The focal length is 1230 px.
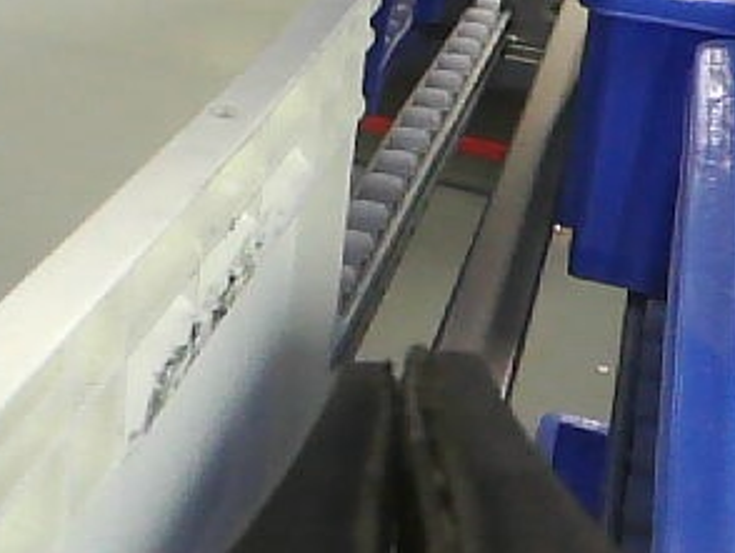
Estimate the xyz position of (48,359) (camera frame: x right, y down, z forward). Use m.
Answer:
(-0.052, 0.013, 0.209)

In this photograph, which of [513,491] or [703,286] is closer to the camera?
[513,491]

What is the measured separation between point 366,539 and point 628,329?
58.5 cm

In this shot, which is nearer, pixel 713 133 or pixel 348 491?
pixel 348 491

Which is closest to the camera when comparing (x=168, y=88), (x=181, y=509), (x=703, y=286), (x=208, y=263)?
(x=208, y=263)

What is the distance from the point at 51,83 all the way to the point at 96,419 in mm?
234

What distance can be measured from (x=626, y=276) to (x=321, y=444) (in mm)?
586

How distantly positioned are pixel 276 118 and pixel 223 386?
0.07 meters

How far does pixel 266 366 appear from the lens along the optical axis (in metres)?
0.37

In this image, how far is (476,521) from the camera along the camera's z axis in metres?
0.09

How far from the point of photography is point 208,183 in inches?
10.44

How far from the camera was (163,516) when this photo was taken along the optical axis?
0.31 m

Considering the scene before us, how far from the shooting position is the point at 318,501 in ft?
0.30

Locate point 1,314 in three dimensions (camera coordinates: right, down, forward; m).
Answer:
(-0.061, 0.006, 0.212)

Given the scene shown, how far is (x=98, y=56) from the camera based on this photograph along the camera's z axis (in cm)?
43.8

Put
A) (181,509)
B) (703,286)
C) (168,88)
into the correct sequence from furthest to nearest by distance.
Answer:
1. (168,88)
2. (703,286)
3. (181,509)

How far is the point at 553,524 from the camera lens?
0.09 metres

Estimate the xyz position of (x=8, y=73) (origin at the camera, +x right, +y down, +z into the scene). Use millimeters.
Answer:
(-130, -74, 450)

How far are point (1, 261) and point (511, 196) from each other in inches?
12.09

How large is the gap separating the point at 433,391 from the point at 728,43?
19.32 inches

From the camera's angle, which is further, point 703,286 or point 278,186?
point 703,286

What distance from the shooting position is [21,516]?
0.22m

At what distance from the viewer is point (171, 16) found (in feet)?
1.39
